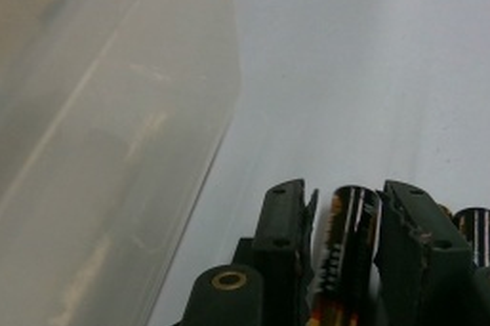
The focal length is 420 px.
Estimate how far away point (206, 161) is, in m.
0.135
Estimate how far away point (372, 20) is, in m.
0.170
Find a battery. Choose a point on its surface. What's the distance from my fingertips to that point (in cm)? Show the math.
Where the fingertips would meet: pixel (340, 229), depth ≈ 11.4 cm
Battery: pixel (340, 298), depth ≈ 9.3 cm
Forward = object depth − fingertip depth = 9.3 − 11.4 = -2.1 cm
Right of the fingertips ≈ -0.2 cm
Down from the fingertips ≈ 1.4 cm
Total distance = √(forward² + right² + down²) = √((-2.1)² + (-0.2)² + 1.4²) = 2.5 cm
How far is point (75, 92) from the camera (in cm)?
15.1
